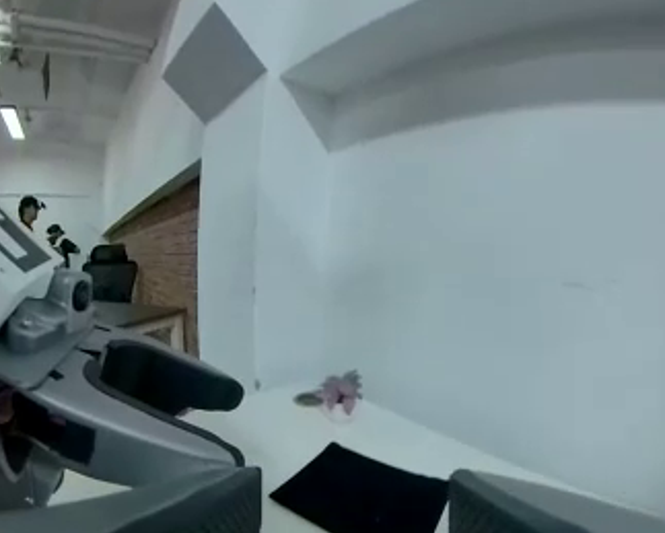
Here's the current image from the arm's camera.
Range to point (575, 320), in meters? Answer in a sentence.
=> From the lens, point (575, 320) is about 0.386 meters away.
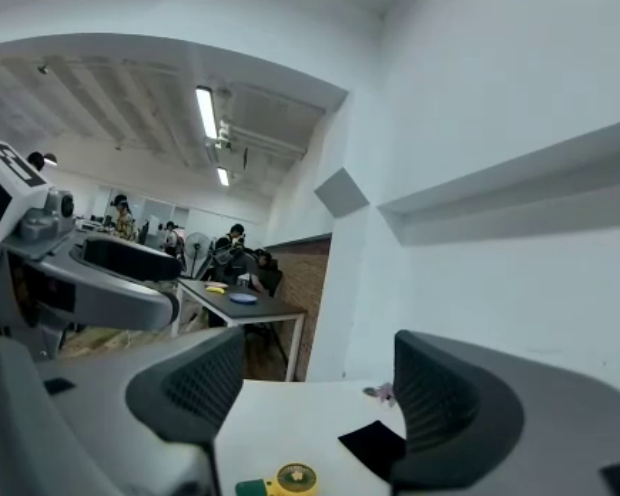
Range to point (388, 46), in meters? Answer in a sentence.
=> From the lens, point (388, 46) is about 0.948 meters away.
